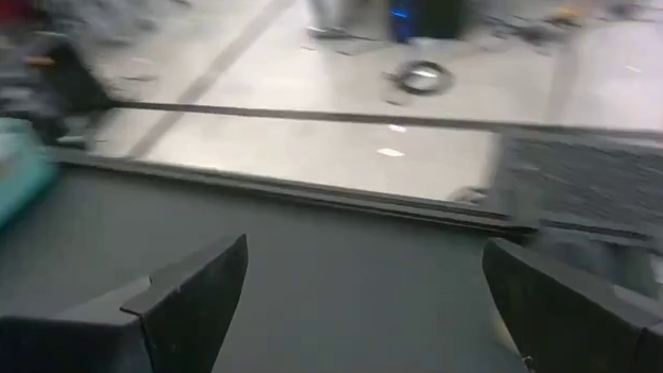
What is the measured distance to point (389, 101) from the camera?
74.75 inches

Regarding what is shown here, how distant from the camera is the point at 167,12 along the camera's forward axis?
3.852m

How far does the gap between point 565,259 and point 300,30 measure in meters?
2.882

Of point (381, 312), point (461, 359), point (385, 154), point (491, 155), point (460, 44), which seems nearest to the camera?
point (461, 359)

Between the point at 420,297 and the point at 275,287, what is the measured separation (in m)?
0.134

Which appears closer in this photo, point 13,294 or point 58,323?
point 58,323

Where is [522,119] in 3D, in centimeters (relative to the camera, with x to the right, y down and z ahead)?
(88.2, -31.0, 157.2)

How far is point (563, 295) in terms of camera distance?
0.073 metres

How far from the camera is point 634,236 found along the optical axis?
267mm

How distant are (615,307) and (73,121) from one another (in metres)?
2.607

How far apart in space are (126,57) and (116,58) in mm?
129

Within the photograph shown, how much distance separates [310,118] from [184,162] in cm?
75.9

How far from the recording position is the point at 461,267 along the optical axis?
0.300 meters

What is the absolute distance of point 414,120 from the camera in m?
1.741

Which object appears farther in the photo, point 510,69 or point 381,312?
point 510,69

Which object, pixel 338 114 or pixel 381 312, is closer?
pixel 381 312

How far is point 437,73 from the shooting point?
196.4 centimetres

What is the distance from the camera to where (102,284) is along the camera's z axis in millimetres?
377

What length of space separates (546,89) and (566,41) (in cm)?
47.0

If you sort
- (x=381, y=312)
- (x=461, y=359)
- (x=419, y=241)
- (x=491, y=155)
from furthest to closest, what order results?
(x=491, y=155) → (x=419, y=241) → (x=381, y=312) → (x=461, y=359)

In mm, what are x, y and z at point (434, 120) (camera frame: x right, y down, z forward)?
(510, -328, 1705)

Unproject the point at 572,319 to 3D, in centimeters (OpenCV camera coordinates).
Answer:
(5.1, 2.8, 7.1)

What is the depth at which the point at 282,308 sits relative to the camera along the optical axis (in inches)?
12.30
